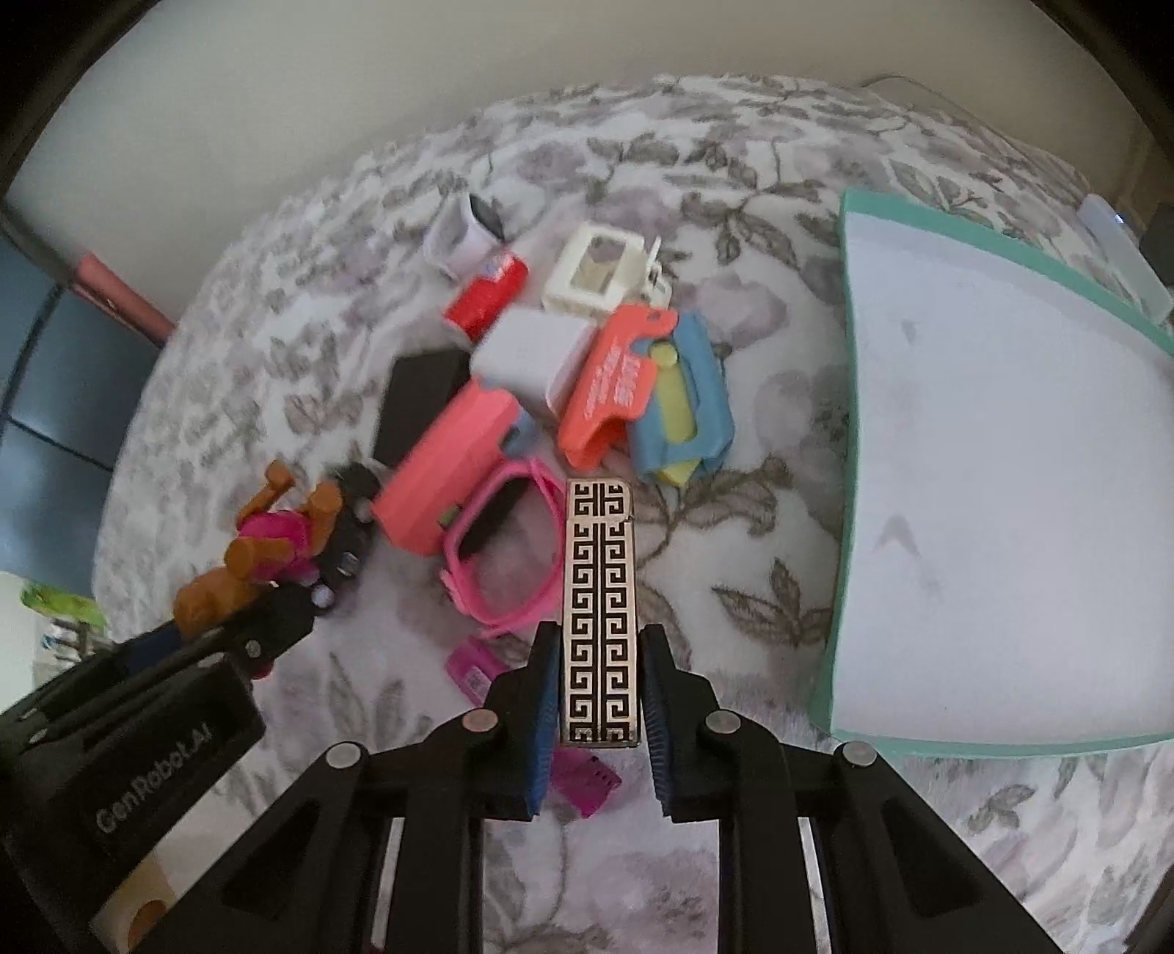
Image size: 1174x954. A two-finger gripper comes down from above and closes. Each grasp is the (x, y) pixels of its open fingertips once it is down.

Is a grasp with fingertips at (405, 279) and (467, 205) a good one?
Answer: No

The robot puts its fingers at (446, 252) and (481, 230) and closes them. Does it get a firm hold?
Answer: No

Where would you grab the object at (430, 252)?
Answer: [[415, 274], [514, 211]]

